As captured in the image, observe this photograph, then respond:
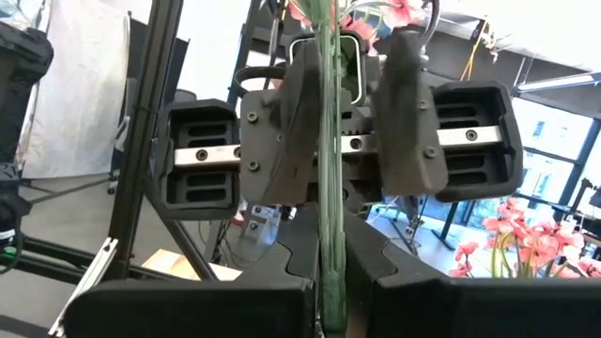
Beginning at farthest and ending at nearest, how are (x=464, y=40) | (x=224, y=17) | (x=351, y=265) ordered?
(x=464, y=40) > (x=224, y=17) > (x=351, y=265)

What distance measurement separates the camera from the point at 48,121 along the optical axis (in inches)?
108.03

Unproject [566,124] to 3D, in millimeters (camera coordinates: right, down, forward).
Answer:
(3883, -599, 4362)

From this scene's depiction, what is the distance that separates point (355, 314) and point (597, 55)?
5064mm

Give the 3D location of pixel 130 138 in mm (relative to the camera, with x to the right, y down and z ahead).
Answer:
(-284, -46, 510)

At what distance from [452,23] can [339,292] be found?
4.753 metres

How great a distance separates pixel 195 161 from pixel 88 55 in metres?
3.502

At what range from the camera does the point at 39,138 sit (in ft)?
8.957

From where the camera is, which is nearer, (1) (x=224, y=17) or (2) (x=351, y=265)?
(2) (x=351, y=265)

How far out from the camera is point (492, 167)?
0.158 m

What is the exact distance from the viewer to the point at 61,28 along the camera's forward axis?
8.667 feet

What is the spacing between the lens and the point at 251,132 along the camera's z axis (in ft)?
0.475

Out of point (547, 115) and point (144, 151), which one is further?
point (547, 115)

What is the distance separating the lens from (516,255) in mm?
351

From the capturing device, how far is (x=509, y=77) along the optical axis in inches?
168.74

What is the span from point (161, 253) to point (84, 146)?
3.027 metres

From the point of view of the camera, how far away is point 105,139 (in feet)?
10.647
